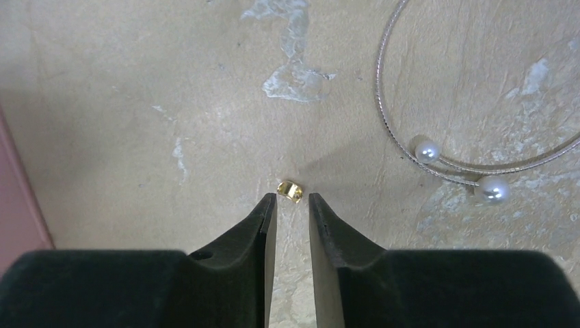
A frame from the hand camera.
1. How many cm is the white bead stud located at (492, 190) from the camera along each axis? The axes are x right, y down, z forward; give signed x, y, z.
9.8, 1.1, 14.7
